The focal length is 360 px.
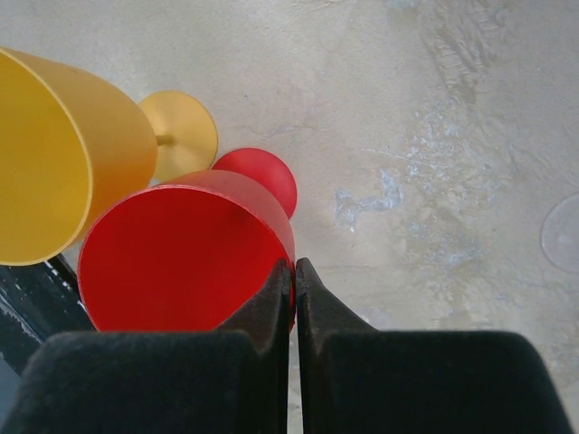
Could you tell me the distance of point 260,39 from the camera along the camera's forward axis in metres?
0.265

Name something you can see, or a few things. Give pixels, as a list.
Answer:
- red glass [180,253]

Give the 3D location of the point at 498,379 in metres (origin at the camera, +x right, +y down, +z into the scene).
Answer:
(0.018, 0.014, 0.031)

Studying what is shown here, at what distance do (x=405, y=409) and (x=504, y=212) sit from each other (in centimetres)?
29.8

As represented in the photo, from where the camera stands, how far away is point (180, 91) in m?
0.280

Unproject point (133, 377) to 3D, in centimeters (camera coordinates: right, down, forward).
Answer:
(-1.5, 1.4, 3.2)

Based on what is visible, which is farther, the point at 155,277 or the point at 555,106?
the point at 555,106

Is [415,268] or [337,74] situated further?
[415,268]

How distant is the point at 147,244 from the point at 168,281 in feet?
0.070

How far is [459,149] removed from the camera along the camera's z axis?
0.273 meters

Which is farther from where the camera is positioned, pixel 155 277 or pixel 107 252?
pixel 155 277

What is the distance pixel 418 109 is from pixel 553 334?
229 mm

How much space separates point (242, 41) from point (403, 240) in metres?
0.203

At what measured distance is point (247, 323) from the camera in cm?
8.1

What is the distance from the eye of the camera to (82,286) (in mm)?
133

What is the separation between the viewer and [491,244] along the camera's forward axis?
11.42 inches

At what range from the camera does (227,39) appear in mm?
267

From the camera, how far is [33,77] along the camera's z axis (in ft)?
0.513
